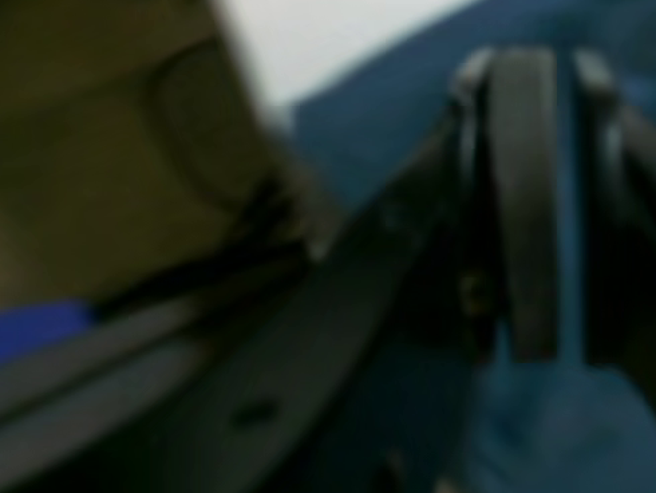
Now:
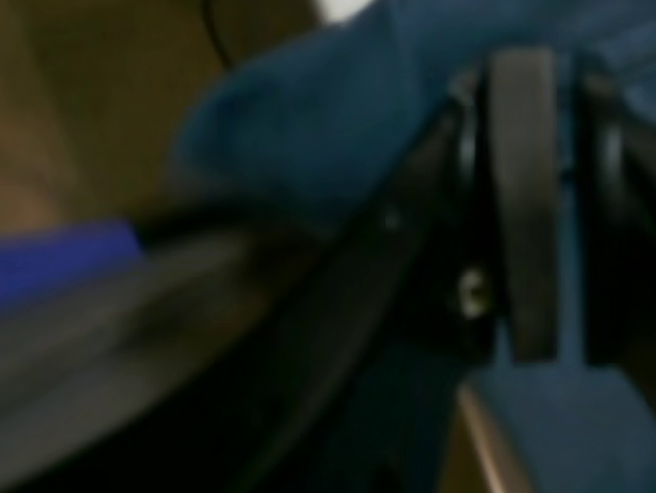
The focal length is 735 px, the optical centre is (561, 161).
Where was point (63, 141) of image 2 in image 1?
[8, 240]
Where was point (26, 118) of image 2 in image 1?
out of view
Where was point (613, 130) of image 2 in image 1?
on the gripper
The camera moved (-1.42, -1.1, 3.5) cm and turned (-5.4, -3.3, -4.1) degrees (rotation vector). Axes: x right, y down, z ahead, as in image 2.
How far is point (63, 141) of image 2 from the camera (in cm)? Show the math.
Match in image 1: (8, 240)
Lens distortion: small
With the camera's turn undone = (8, 240) rotated by (5.4, 3.3, 4.1) degrees = (72, 132)
Parallax in x = 72 − 63 = 9 px, too small to triangulate
Estimated depth ≈ 86.4 cm
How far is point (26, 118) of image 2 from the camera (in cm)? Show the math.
Match in image 1: out of view, so can't triangulate
Estimated depth ≈ 85.8 cm
